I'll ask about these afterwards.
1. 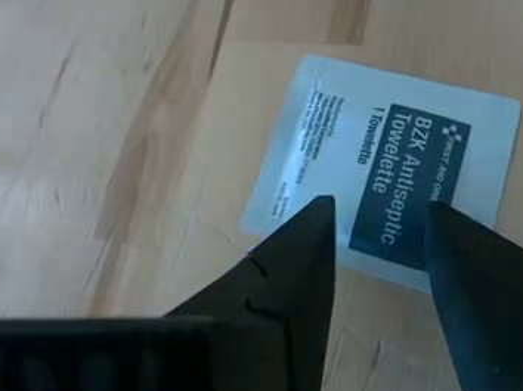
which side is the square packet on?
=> right
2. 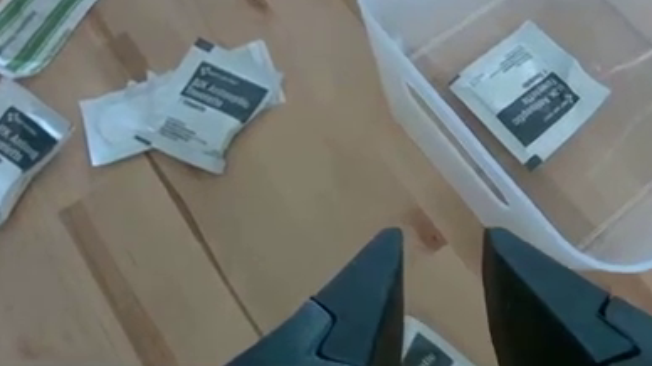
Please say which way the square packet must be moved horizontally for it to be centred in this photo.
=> left
